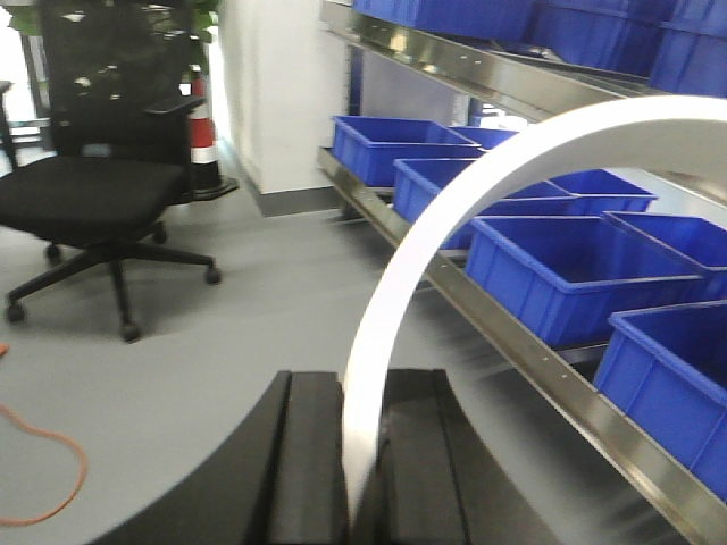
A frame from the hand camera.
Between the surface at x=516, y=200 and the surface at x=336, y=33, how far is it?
0.93 m
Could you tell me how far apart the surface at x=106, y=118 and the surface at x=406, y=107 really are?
1.22 m
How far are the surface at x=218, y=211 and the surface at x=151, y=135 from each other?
0.56 m
